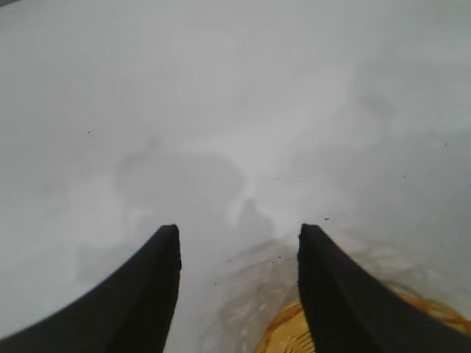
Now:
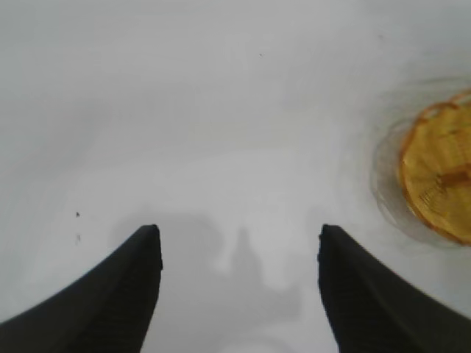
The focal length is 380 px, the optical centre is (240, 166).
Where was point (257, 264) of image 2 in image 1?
out of view
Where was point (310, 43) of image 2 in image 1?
[231, 256]
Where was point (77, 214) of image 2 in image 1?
out of view
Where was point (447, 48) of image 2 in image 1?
[402, 221]
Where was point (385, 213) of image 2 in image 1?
out of view
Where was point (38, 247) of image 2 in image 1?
out of view
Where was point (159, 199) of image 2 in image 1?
out of view
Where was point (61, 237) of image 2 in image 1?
out of view
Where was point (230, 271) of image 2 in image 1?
out of view
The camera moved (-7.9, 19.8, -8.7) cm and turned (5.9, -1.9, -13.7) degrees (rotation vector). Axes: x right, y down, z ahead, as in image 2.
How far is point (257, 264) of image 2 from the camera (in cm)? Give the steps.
Same point in image 1: out of view, so can't triangulate
Depth by eye ≈ 30.2 cm
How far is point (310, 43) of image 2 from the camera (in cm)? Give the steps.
Same point in image 1: (231, 256)
Lens distortion: small
Without the rotation = (231, 256) rotated by (-5.9, 1.9, 13.7) degrees = (217, 295)
Shift in y = 295 - 43 = 252 px
Pixels from centre = 295 - 166 = 129 px
Depth = (focal length * move down - pixels from centre * move ahead) / shift = (380 * 19.8 - 129 * (-8.7)) / 252 = (7524 - (-1122.3)) / 252 = 8646.3 / 252 = 34.3 cm
